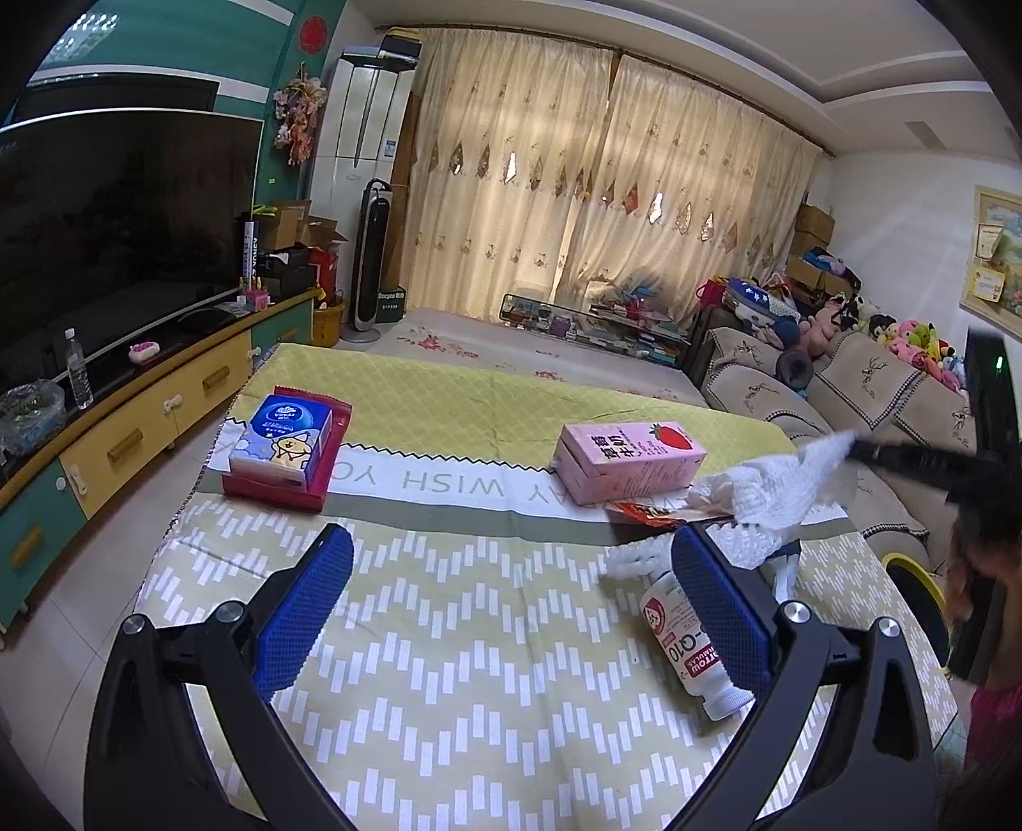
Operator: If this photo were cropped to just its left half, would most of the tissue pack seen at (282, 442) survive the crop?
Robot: yes
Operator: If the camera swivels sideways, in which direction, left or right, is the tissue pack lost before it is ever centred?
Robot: right
